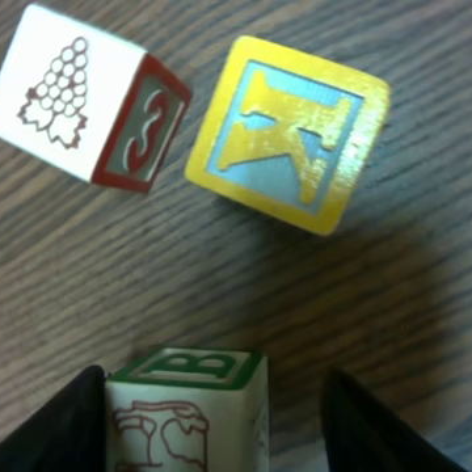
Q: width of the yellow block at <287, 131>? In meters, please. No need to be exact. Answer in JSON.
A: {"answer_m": 0.03}
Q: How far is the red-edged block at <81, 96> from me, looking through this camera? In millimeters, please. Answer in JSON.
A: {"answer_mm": 88}
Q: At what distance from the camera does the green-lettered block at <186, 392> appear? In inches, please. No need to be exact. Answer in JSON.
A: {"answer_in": 3}
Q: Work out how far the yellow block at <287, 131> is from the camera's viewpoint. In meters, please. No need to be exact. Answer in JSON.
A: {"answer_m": 0.08}
